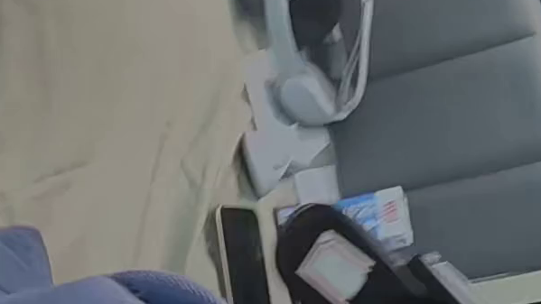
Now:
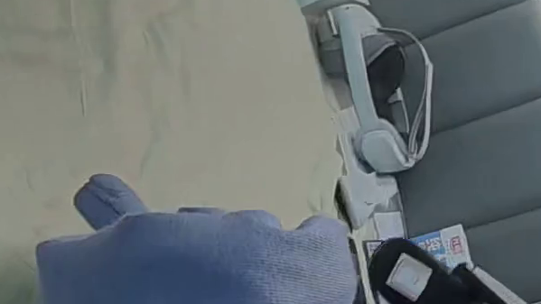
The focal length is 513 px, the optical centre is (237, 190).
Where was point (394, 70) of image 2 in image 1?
[329, 6]
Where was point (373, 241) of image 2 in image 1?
[288, 207]
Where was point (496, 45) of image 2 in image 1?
out of view
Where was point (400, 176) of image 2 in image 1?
[331, 127]
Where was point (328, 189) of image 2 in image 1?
[222, 150]
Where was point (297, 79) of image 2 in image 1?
[189, 22]
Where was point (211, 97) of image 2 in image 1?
[39, 49]
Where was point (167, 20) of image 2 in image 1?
out of view
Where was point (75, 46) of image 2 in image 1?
out of view
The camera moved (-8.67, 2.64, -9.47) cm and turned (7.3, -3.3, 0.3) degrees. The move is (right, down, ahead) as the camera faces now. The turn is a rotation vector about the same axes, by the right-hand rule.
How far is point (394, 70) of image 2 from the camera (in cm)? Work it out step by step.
In image 1: (329, 6)
Lens distortion: too large to triangulate
Estimated depth ~ 79.8 cm
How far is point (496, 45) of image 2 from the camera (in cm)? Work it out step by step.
In image 1: out of view, so can't triangulate
Estimated depth ~ 74.8 cm
